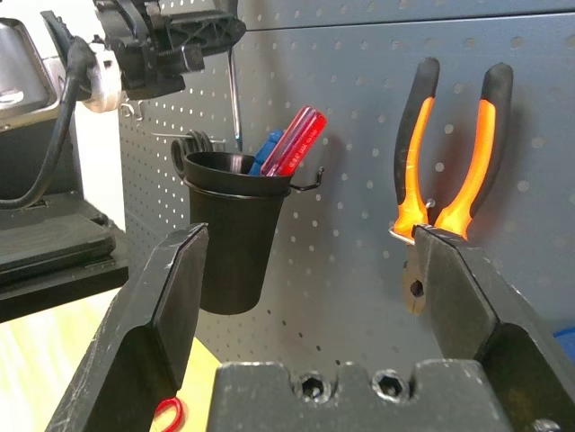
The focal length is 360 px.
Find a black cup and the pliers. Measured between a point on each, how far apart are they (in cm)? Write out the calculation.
Black cup: at (238, 204), depth ~ 25.0 cm
Pliers: at (454, 220), depth ~ 20.8 cm
Offset in the image plane ~ 13.2 cm
Depth offset = 25.0 - 20.8 = 4.2 cm
Distance = sqrt(offset in the image plane**2 + depth offset**2) = sqrt(13.2**2 + 4.2**2) = 13.9 cm
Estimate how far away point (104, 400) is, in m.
0.064
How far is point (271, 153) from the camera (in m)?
0.282
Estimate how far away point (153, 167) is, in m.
0.553
